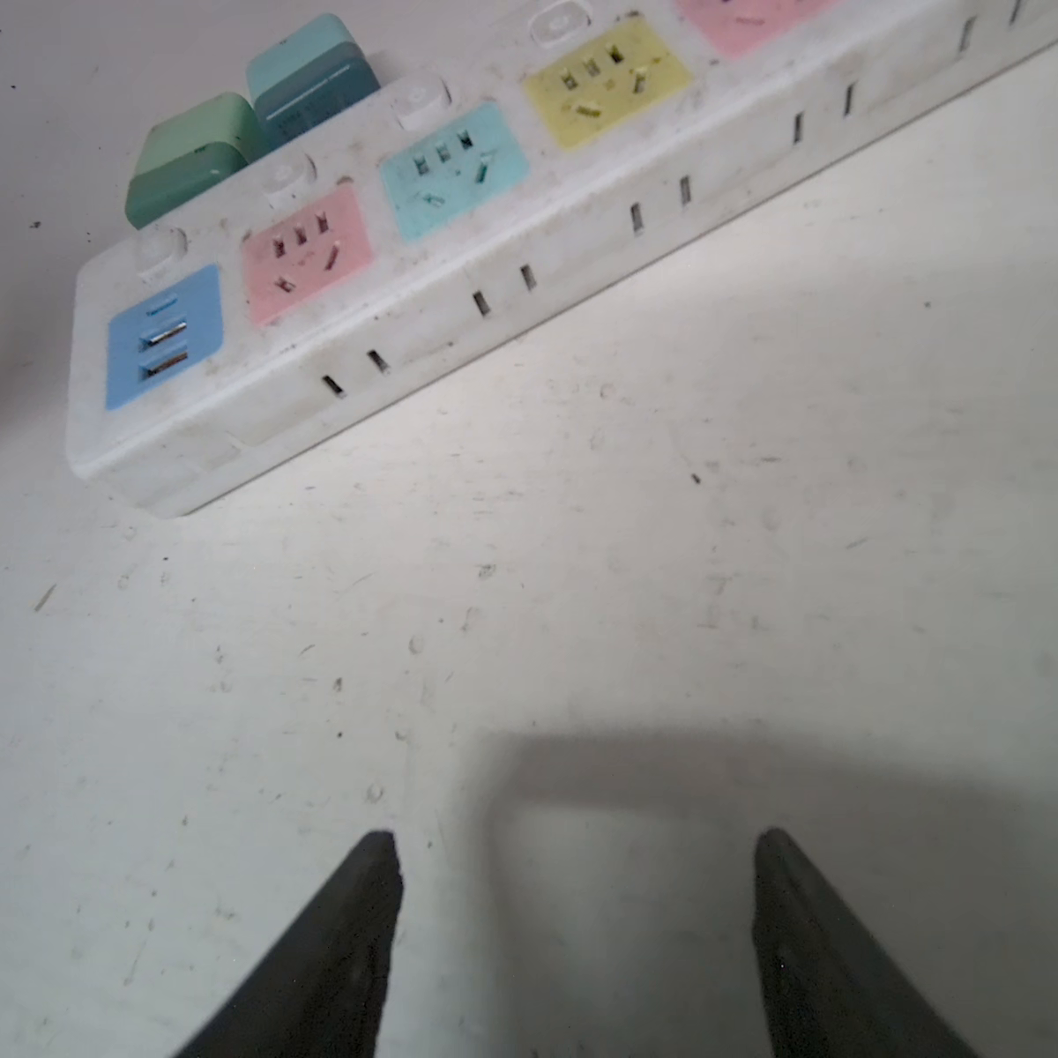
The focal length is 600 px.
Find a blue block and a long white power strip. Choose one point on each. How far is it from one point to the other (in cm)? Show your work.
Blue block: at (310, 75), depth ≈ 19.3 cm
Long white power strip: at (540, 163), depth ≈ 13.9 cm
Gap across the image ≈ 9.7 cm
Depth gap = 19.3 - 13.9 = 5.4 cm
Distance = √(gap across the image² + depth gap²) = √(9.7² + 5.4²) = 11.1 cm
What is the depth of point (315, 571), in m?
0.15
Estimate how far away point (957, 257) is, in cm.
13.4
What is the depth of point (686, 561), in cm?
12.4
